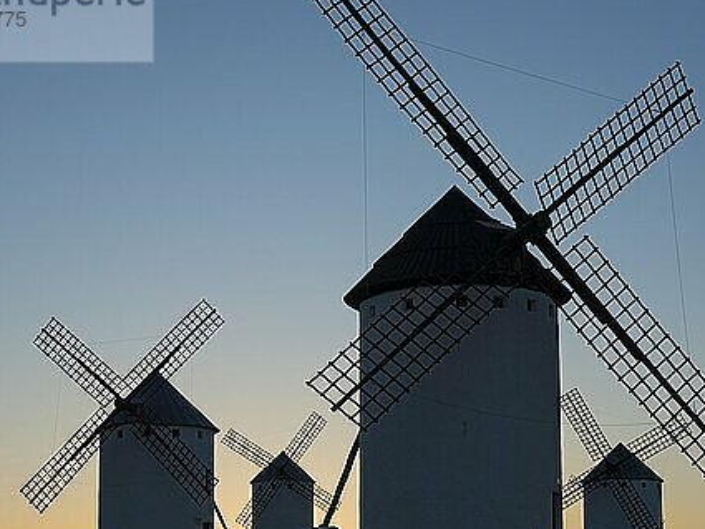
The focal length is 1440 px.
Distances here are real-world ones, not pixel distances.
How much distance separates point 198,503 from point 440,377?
1871cm

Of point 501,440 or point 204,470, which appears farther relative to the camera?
point 204,470

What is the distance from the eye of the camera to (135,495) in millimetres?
43934

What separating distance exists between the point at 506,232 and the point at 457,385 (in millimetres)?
3264

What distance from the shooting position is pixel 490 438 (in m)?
28.6

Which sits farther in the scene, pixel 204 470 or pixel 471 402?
pixel 204 470

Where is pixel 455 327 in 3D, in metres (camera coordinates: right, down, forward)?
(2.06, 1.26, 28.67)

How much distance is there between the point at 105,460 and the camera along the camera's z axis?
146 ft

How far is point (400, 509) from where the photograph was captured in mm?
28911

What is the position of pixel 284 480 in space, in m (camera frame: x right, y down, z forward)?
(-2.54, 8.05, 53.67)

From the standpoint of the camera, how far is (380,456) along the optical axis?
2957 cm

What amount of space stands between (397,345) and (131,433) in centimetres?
1756

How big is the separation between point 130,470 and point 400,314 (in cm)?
1770

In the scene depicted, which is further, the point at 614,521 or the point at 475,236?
the point at 614,521

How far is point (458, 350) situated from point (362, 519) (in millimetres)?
4278

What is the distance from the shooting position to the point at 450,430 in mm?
28667

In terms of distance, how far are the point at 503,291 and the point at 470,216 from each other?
2.33 metres

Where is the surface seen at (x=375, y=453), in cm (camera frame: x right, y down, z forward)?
(48, 392, 2976)

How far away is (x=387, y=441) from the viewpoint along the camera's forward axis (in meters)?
29.4

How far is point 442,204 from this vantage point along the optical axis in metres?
31.2

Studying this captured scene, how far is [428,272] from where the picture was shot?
28.8 m
